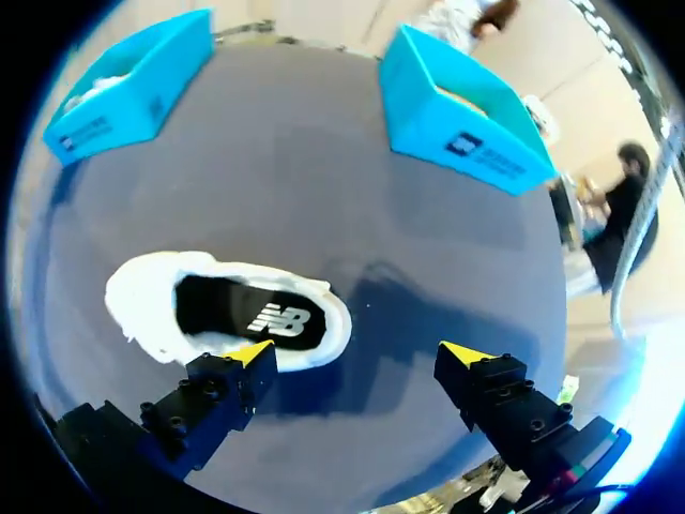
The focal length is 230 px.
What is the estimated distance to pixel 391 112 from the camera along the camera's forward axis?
33.1 cm

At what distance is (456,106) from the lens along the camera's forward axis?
225mm

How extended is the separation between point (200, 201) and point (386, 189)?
0.264 m

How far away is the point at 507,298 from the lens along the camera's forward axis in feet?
1.231

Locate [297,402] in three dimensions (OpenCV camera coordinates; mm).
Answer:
(-75, 171, 233)

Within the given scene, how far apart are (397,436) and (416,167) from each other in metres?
0.433

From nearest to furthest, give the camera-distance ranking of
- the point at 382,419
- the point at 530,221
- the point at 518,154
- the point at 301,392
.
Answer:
the point at 301,392
the point at 382,419
the point at 518,154
the point at 530,221

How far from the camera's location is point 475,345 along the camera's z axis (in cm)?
33.0

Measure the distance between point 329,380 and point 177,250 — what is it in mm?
252

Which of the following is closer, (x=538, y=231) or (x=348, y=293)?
(x=348, y=293)

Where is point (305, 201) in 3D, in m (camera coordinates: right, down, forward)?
(-0.067, -0.079, 0.278)

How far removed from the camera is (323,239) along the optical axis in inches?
10.96

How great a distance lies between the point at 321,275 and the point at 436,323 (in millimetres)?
180

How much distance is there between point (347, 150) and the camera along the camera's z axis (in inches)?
12.27

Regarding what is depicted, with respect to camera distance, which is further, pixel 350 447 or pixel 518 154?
pixel 518 154

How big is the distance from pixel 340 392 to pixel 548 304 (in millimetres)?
571

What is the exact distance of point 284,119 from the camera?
28.7 centimetres

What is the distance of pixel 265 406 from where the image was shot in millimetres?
220

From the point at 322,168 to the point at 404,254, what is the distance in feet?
0.545

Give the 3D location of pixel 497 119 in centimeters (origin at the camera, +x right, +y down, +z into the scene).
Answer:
(40.4, -41.7, 46.0)

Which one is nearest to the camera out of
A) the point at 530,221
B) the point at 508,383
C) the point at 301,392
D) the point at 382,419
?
the point at 508,383

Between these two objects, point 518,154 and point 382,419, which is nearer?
point 382,419

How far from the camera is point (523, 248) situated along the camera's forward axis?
0.424m
